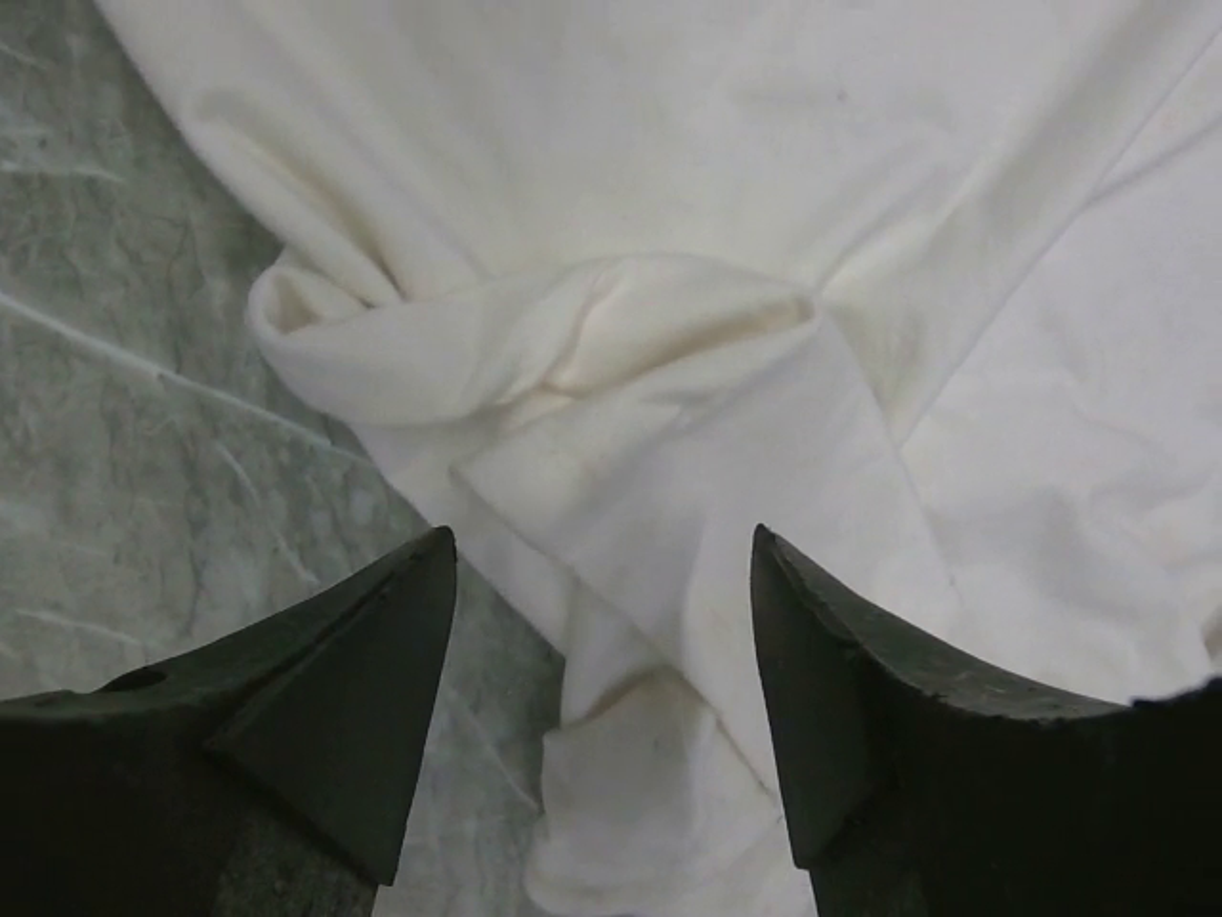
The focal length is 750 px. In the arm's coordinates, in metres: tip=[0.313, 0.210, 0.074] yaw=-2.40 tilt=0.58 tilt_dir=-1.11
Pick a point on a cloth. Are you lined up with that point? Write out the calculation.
Cloth: pixel (642, 281)
Going straight down, the gripper lands at: (569, 452)
Offset right in the image ≈ 0.014 m
Offset up in the image ≈ 0.049 m
Image right, in the arm's axes = (cos(yaw), sin(yaw)) = (cos(-2.40), sin(-2.40)) = (-0.737, -0.675)
Image up, in the arm's axes = (-sin(yaw), cos(yaw)) = (0.675, -0.737)
Move = offset right * image right + offset up * image up = 0.014 * (-0.737, -0.675) + 0.049 * (0.675, -0.737) = (0.023, -0.046) m
New position = tip + move = (0.313, 0.210) + (0.023, -0.046) = (0.336, 0.164) m
Length of the move = sqrt(0.023^2 + (-0.046)^2) = 0.051 m
Lined up (within 0.02 m)? 0.051 >= 0.02, so no
